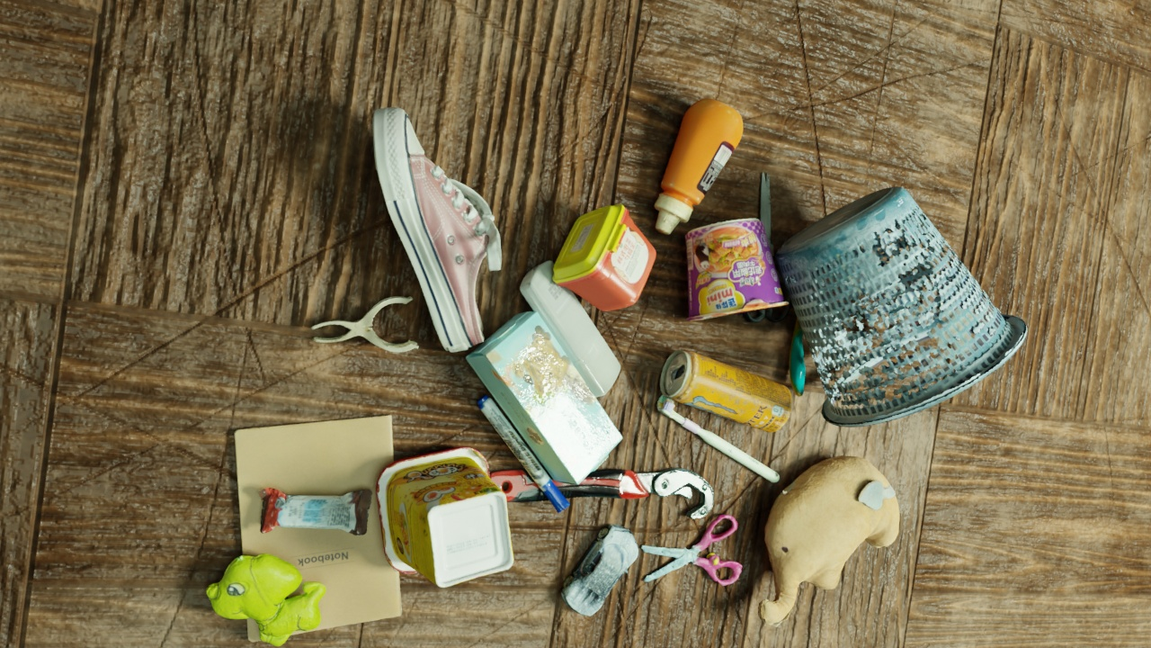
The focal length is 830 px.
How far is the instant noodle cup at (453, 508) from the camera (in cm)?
79.0
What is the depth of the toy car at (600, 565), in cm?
90.7
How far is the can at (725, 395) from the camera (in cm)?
93.0
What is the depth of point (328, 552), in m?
0.80
